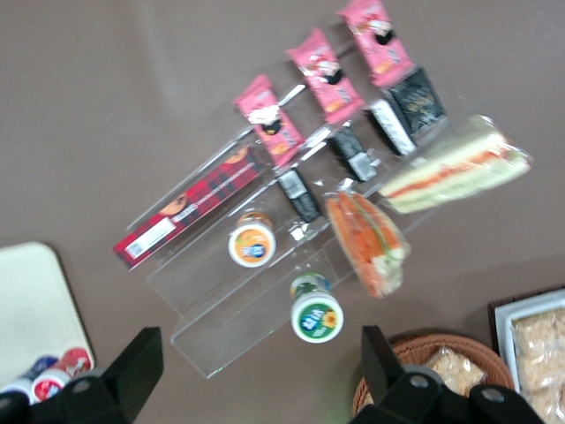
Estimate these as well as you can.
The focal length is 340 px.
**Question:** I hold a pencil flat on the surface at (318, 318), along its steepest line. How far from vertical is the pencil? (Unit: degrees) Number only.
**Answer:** 89

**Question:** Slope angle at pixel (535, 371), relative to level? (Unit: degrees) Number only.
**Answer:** 5

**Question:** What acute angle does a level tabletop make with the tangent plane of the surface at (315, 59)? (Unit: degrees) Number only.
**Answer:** 3

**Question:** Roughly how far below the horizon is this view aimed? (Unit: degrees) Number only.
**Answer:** 79

